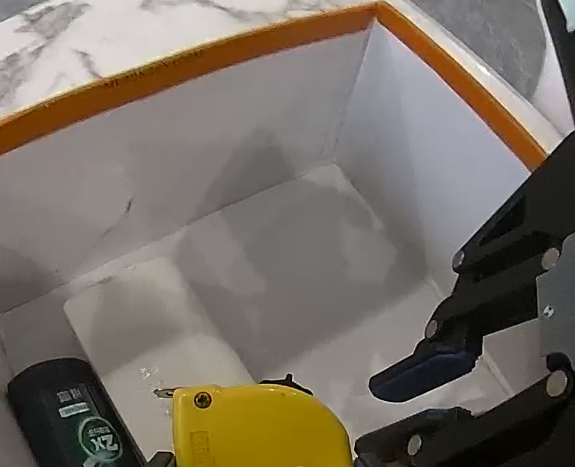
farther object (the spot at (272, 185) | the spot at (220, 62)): spot at (272, 185)
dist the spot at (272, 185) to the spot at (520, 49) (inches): 43
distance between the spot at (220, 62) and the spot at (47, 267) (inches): 5
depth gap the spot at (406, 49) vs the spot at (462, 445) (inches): 3
